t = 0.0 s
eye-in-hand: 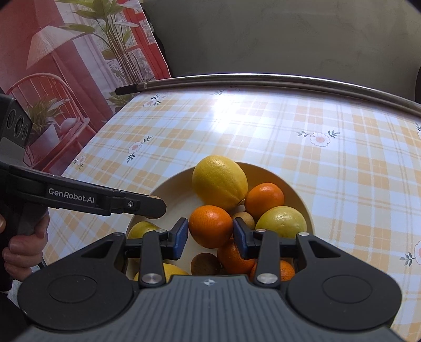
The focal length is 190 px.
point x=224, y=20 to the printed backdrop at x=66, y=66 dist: 107.5 cm
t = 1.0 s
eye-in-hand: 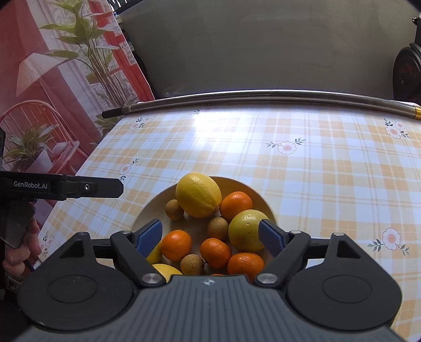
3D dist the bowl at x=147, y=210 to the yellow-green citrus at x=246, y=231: 15.2 cm
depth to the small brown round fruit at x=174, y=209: 26.3 cm
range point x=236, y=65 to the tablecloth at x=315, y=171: 131.4 cm
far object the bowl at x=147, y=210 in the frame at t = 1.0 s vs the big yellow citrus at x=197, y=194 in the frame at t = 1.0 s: the bowl
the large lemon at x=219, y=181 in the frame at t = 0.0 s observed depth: 18.6 cm
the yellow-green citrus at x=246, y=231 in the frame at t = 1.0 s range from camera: 18.8 cm
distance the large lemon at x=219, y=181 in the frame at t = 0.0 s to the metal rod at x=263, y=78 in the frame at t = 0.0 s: 29.7 cm
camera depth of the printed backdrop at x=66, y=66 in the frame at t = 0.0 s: 54.7 cm
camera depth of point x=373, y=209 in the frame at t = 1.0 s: 19.0 cm
